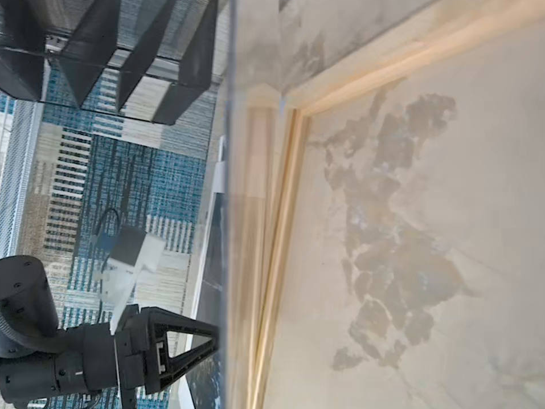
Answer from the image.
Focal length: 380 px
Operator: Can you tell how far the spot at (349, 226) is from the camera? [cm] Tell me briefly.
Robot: The camera sees the spot at (349, 226) at a depth of 28.2 cm.
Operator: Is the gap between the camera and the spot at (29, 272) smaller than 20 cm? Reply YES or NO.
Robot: NO.
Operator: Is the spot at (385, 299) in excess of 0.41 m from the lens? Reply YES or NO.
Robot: NO.
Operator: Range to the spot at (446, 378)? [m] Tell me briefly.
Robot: The spot at (446, 378) appears at a camera distance of 0.188 m.
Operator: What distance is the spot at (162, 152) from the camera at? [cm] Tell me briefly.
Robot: The camera sees the spot at (162, 152) at a depth of 85.4 cm.
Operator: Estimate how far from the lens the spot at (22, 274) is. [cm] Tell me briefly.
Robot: From the lens, the spot at (22, 274) is about 29.1 cm away.
